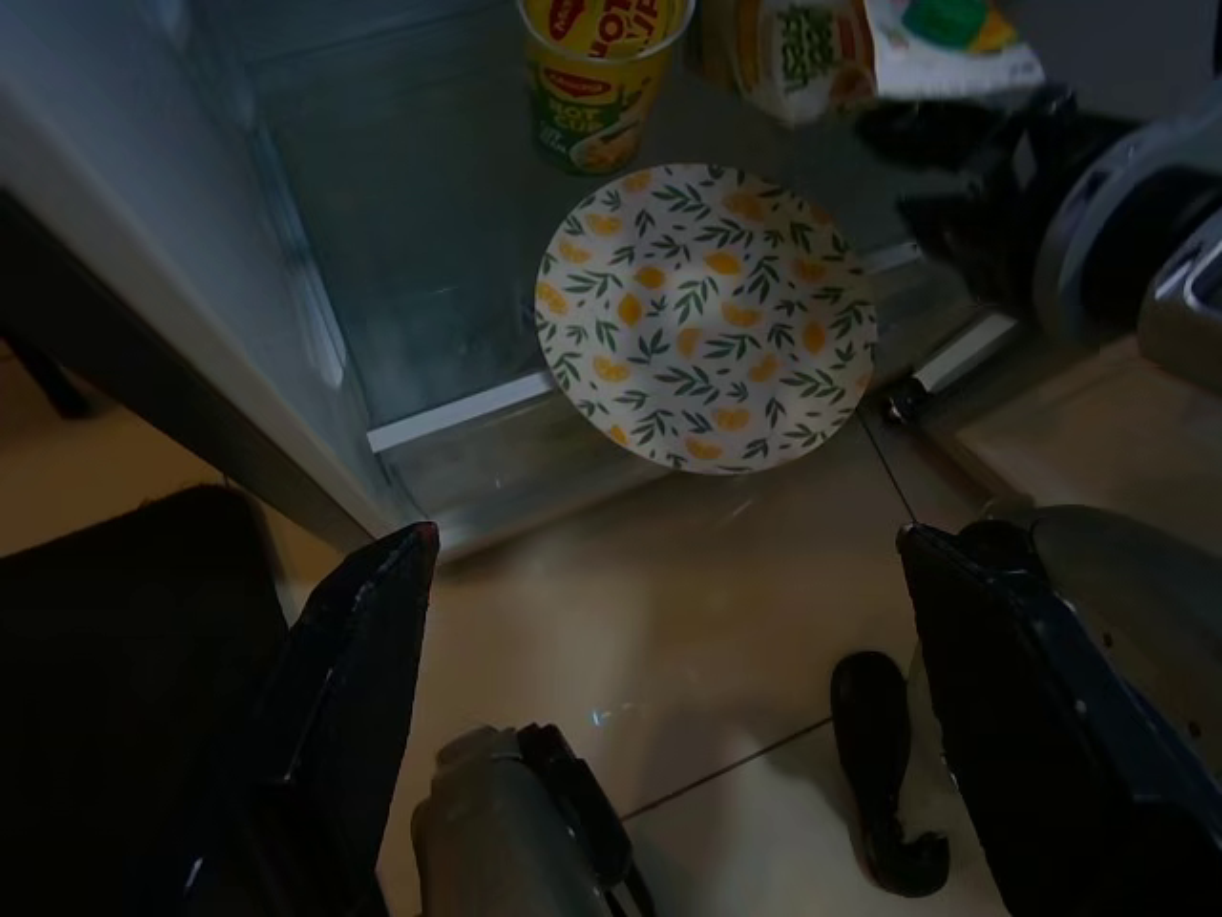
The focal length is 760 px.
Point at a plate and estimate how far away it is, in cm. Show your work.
Location: (707, 316)
Edge pixels: (545, 255), (868, 384)
Span in the image = sqrt((868 - 545)^2 + (384 - 255)^2) = 348 px
True span: about 14.9 cm
Distance = focal length * true span / span in the image = 760 * 14.9 / 348 = 32.5 cm
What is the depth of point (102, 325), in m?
0.138
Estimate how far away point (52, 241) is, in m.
0.115
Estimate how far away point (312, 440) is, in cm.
22.8
